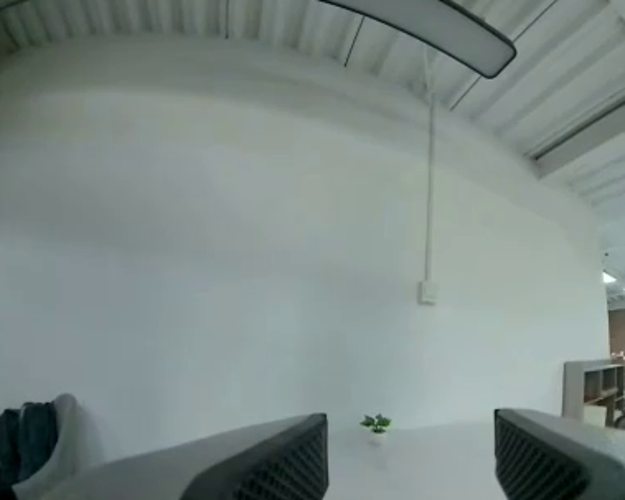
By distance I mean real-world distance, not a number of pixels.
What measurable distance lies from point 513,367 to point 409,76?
1.788 meters

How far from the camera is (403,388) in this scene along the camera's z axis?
2.732ft

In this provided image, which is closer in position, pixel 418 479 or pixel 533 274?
pixel 418 479

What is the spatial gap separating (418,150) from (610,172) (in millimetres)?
1858

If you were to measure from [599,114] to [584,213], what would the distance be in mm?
1096

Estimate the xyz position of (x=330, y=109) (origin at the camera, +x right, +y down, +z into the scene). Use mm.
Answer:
(54, -702, 1210)

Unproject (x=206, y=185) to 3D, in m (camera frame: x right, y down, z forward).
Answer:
(-0.417, -0.251, 1.014)

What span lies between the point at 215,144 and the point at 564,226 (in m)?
2.338

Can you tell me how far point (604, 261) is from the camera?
223.0cm

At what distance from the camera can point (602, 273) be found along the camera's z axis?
1.233m

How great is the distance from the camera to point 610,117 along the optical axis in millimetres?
736

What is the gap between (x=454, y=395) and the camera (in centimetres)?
83.3

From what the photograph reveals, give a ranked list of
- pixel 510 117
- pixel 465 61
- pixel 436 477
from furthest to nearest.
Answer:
pixel 510 117 > pixel 465 61 > pixel 436 477

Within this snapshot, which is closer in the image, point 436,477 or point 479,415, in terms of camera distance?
point 436,477

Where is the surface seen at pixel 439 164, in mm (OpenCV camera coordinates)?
(652, -493, 1205)

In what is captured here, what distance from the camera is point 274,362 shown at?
2.751 feet

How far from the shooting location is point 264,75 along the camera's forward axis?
4.063 feet

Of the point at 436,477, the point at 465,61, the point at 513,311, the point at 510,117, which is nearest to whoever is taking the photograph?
the point at 436,477

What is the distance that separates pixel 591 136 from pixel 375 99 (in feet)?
4.757

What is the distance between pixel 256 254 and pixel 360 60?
48.76 inches

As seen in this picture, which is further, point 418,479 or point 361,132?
point 361,132

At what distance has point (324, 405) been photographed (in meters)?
0.800

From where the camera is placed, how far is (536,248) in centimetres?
114.7
